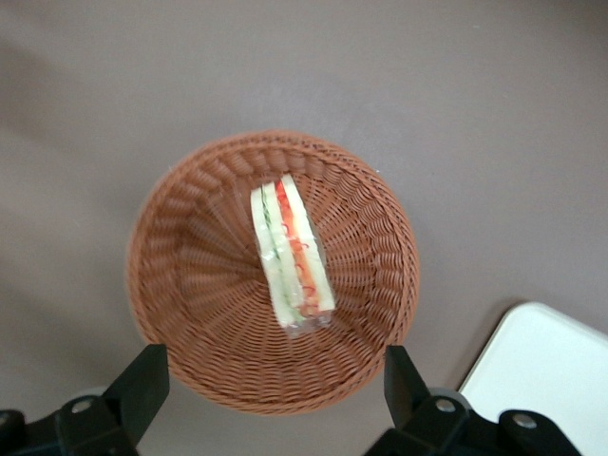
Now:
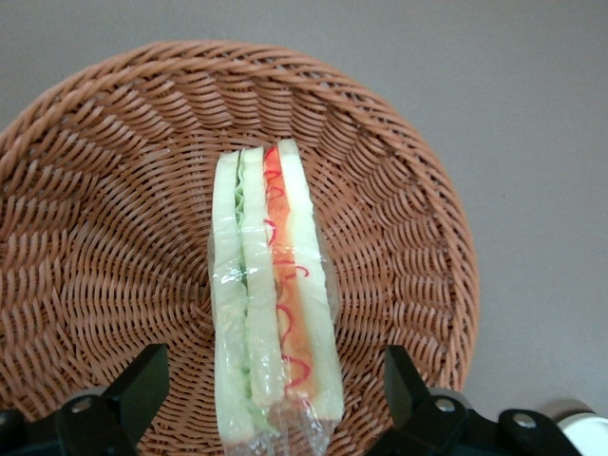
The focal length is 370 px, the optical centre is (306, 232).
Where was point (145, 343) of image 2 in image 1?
[231, 308]
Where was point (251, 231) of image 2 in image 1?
[276, 231]
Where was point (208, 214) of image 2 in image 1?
[251, 226]
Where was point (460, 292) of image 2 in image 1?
[402, 242]
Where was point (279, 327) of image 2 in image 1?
[298, 274]
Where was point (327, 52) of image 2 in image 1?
[300, 113]
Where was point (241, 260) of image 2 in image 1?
[274, 247]
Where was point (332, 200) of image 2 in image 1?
[321, 202]
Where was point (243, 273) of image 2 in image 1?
[276, 252]
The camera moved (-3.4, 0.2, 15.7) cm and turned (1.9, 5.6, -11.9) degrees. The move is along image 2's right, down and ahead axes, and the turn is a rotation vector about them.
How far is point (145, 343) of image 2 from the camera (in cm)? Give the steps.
In image 1: (231, 308)
Lens distortion: small
Without the rotation = (231, 308) rotated by (-1.9, -5.6, 11.9) degrees = (176, 301)
Disparity in y = 301 - 343 = -42 px
Pixels from centre = 301 - 232 = 69 px
Depth = (focal length * move down - pixels from centre * move ahead) / disparity = (370 * 0.2 - 69 * 15.7) / (-42) = (74 - 1083.3) / (-42) = -1009.3 / (-42) = 24.0 cm
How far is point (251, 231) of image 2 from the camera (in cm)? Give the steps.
In image 1: (276, 231)
Lens distortion: small
Without the rotation = (276, 231) rotated by (-1.9, -5.6, 11.9) degrees = (239, 233)
Disparity in x = 239 - 251 = -12 px
Pixels from centre = 239 - 306 = -67 px
Depth = (focal length * move right - pixels from centre * move ahead) / disparity = (370 * (-3.4) - (-67) * 15.7) / (-12) = (-1258 - (-1051.9)) / (-12) = -206.1 / (-12) = 17.2 cm
